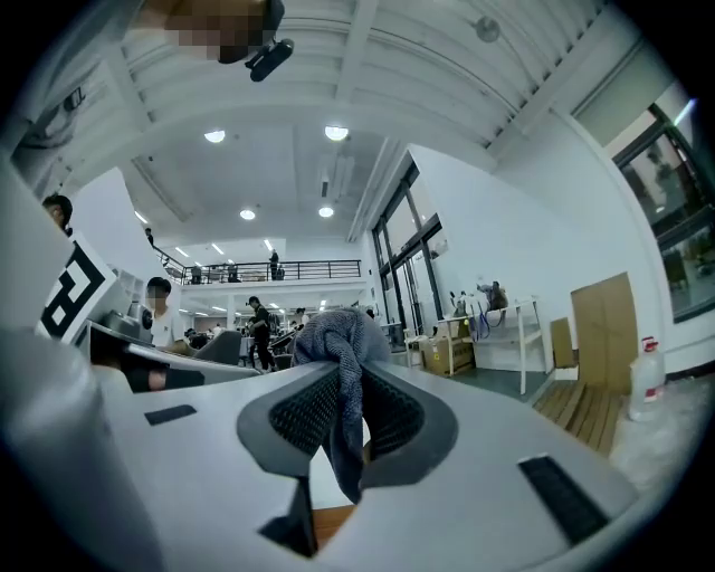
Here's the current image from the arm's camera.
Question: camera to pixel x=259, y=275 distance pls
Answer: approx. 590.2 cm

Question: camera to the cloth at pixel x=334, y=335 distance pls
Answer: approx. 10.9 cm

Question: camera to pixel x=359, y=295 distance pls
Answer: approx. 691.8 cm

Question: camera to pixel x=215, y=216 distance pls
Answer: approx. 506.5 cm

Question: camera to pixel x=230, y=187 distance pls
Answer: approx. 426.8 cm

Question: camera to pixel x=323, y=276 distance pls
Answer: approx. 676.6 cm

